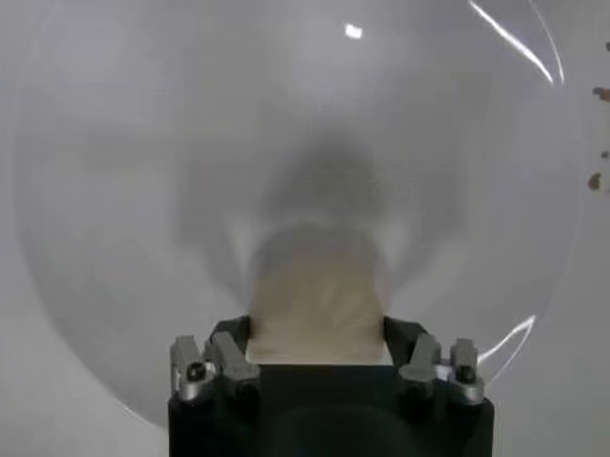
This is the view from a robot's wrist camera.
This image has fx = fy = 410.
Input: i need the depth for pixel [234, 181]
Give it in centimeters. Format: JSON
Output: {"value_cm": 23.9}
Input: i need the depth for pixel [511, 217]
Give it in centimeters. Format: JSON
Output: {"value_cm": 24.7}
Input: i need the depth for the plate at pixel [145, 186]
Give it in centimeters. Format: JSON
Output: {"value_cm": 23.1}
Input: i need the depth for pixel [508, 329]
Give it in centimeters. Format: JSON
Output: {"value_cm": 24.9}
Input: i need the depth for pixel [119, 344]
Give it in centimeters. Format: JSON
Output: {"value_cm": 23.6}
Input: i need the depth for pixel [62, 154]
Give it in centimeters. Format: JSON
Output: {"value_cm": 21.9}
